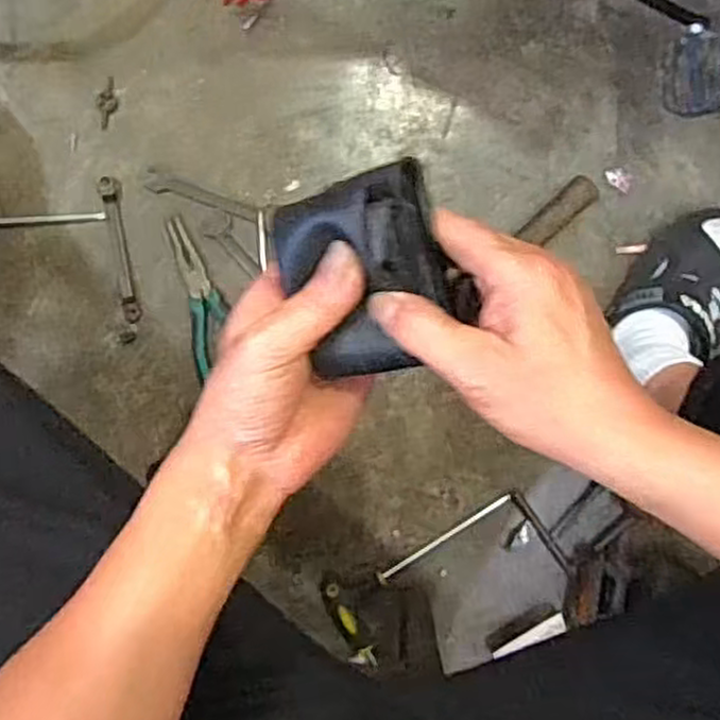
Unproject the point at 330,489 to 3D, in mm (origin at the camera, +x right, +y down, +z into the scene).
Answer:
(-29, 125, 795)

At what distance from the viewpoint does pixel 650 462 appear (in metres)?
0.323

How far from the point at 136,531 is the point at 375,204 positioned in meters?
0.188

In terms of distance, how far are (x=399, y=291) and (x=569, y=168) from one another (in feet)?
1.643

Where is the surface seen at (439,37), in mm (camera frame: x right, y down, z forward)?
(83, -338, 776)

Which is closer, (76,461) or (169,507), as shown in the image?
(169,507)

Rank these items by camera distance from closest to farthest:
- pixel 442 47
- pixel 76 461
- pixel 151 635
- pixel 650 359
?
pixel 151 635 < pixel 76 461 < pixel 650 359 < pixel 442 47

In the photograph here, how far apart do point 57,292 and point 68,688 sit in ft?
1.623

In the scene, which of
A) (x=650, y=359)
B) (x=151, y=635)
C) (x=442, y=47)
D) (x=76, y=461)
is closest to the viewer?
(x=151, y=635)

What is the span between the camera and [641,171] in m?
0.805

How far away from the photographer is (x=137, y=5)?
2.427 ft

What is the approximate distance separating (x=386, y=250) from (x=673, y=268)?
1.669ft

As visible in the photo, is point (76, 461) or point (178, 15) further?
point (178, 15)

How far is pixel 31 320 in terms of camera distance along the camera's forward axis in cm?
76.0

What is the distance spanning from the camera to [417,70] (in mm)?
781

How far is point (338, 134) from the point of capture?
767 millimetres

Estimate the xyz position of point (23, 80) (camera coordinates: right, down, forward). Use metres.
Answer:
(-0.327, -0.274, 0.735)

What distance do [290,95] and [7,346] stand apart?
371mm

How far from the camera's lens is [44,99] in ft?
2.424

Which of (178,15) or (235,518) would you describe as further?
(178,15)

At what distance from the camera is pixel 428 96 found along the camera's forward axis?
0.778 metres

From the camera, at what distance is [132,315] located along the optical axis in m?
0.762

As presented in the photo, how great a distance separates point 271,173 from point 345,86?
117 millimetres
